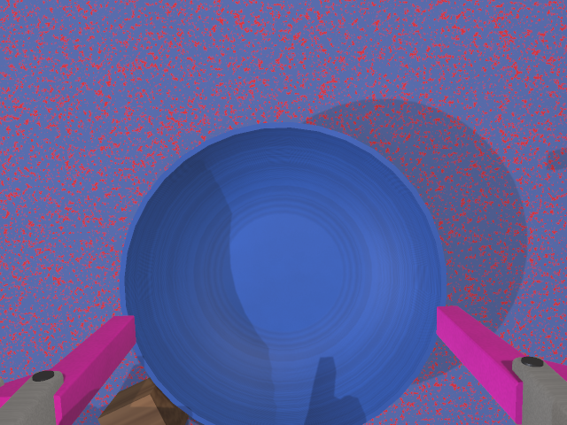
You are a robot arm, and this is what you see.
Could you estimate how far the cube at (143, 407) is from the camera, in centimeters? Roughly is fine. The cube at (143, 407) sits about 27 centimeters away.
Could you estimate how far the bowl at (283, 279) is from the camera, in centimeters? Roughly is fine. The bowl at (283, 279) sits about 30 centimeters away.
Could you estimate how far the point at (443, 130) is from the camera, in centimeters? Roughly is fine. The point at (443, 130) sits about 30 centimeters away.
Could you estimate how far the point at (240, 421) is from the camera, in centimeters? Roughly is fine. The point at (240, 421) sits about 27 centimeters away.
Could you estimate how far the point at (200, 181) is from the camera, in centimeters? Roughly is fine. The point at (200, 181) sits about 28 centimeters away.
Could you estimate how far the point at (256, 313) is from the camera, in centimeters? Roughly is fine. The point at (256, 313) sits about 30 centimeters away.
